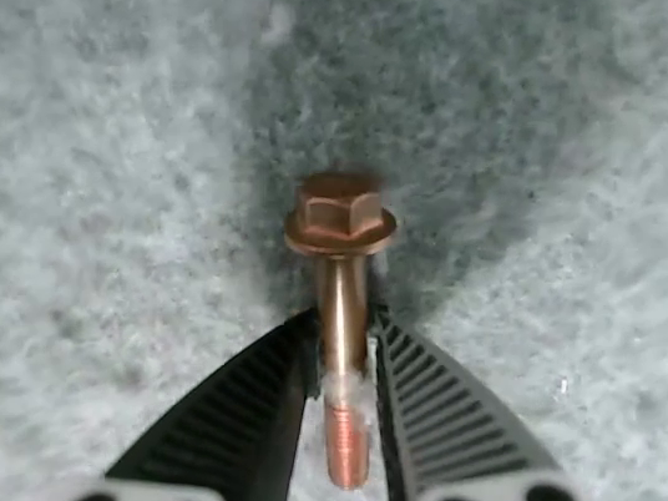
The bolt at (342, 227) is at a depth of 11.1 cm.
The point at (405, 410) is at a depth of 9.7 cm.
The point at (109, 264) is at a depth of 13.4 cm.
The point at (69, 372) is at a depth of 14.5 cm.
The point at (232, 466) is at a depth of 8.7 cm.
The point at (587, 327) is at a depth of 14.3 cm.
